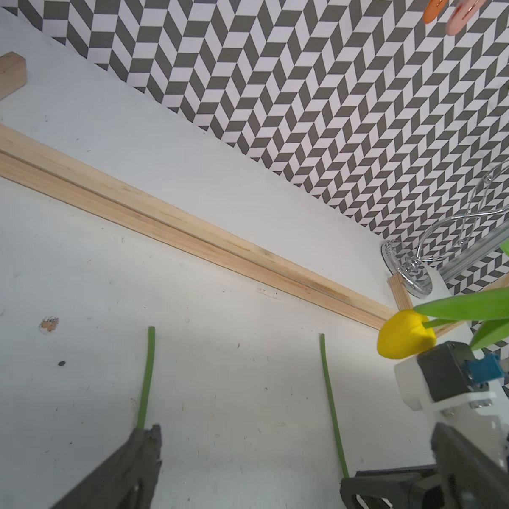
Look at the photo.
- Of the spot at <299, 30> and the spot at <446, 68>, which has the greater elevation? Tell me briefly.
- The spot at <446, 68> is higher.
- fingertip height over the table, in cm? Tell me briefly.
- The drop is 15.4 centimeters.
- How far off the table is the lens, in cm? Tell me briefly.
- The camera is at 24.1 centimeters.
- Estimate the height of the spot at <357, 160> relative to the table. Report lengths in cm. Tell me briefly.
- Its height is 10.2 centimeters.
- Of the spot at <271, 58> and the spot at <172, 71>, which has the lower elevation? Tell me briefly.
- The spot at <172, 71> is lower.
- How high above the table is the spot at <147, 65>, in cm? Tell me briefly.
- It's 4.2 centimeters up.
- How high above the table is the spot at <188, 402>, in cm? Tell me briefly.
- Its height is 0.0 centimeters.
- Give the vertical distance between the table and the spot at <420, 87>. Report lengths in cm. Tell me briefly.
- It's 24.8 centimeters up.
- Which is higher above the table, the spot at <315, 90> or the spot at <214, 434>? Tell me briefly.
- It's the spot at <315, 90>.
